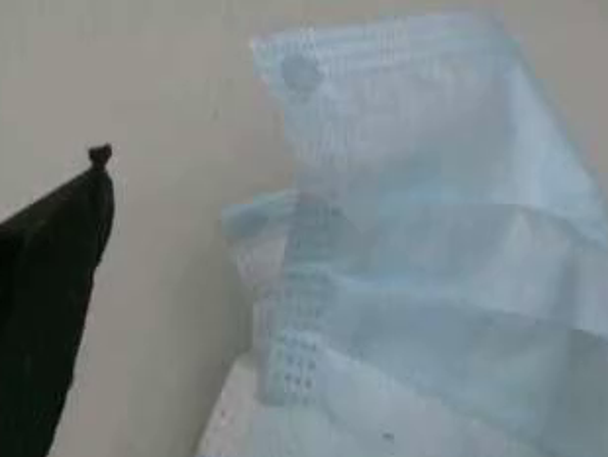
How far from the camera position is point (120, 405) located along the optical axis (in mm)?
138

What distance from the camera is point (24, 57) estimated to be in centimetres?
20.6

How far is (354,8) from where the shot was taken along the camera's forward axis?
0.677 ft

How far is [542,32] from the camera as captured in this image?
19.3 centimetres

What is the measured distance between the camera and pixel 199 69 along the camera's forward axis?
196mm

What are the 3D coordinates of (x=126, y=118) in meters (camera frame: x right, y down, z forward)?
(-0.052, -0.025, 0.187)

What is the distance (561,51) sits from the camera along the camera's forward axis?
0.187 meters

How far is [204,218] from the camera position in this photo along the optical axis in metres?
0.164

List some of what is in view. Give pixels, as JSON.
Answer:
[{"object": "light-blue face mask", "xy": [434, 348]}]

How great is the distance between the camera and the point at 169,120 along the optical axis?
7.30 inches

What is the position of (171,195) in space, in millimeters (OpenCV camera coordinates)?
(-35, -7, 169)
